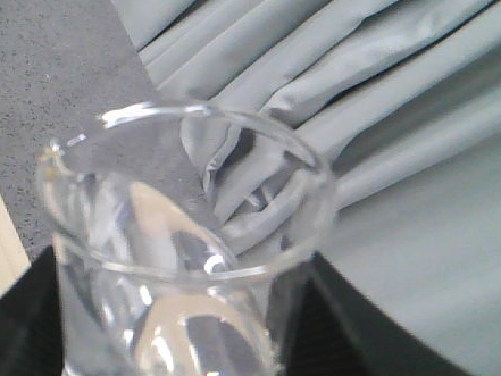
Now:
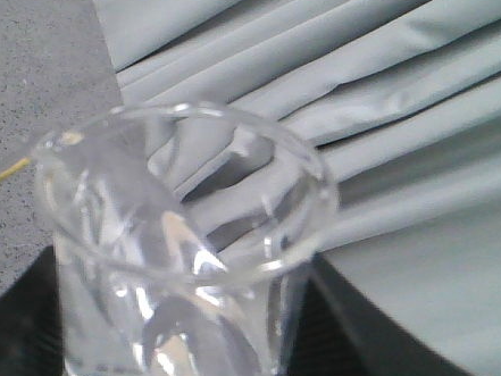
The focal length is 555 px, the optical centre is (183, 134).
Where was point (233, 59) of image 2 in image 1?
[251, 15]
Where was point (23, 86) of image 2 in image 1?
[46, 82]
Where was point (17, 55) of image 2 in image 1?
[35, 51]
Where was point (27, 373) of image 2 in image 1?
on the gripper
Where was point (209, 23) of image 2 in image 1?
out of view
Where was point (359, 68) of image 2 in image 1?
out of view
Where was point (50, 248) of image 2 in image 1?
on the gripper
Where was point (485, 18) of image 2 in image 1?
out of view
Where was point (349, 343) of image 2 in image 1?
on the gripper
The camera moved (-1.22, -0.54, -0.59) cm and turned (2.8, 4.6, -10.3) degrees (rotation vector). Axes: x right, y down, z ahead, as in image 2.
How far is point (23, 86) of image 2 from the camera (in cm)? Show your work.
Same point in image 1: (46, 82)
Lens distortion: small
Corrected for the turn = (46, 82) rotated by (-2.8, -4.6, 10.3) degrees = (8, 80)
Shift in x = 8 - 23 = -15 px
Pixels from centre = 8 - 183 = -175 px
Depth = (focal length * move right - pixels from centre * move ahead) / shift = (555 * (-1.22) - (-175) * (-0.59)) / (-15) = (-677.1 - 103.25) / (-15) = -780.35 / (-15) = 52.0 cm
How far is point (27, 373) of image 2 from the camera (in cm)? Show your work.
Same point in image 1: it moves with the camera, so can't triangulate
Depth ≈ 8.2 cm
